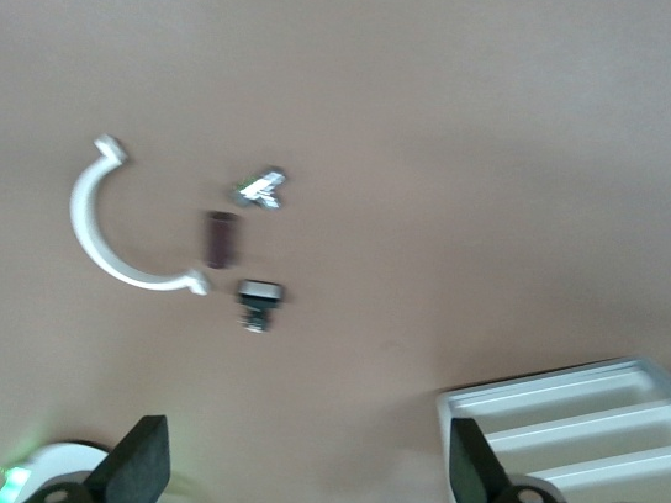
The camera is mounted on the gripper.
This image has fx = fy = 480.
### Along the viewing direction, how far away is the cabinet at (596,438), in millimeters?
577mm

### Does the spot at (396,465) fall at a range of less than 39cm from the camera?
no

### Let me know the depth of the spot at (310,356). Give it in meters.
0.629m

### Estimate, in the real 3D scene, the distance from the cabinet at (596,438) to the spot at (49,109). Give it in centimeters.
73.3cm

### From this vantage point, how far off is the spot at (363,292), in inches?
23.4in

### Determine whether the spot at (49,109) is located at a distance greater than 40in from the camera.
no

